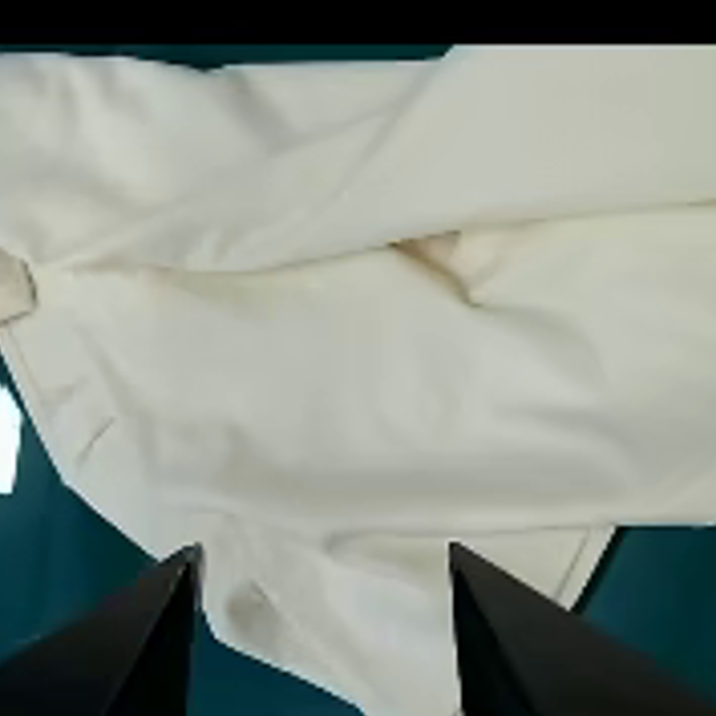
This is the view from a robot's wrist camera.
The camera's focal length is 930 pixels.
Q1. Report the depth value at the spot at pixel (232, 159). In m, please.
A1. 0.396 m

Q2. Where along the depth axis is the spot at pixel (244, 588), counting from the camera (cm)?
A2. 40.3 cm

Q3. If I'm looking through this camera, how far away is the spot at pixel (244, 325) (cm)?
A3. 40.9 cm

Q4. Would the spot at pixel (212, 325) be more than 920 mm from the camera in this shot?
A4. No

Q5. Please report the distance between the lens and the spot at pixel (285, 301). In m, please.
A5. 0.403 m

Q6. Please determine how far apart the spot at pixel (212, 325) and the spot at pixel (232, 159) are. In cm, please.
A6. 7.2 cm

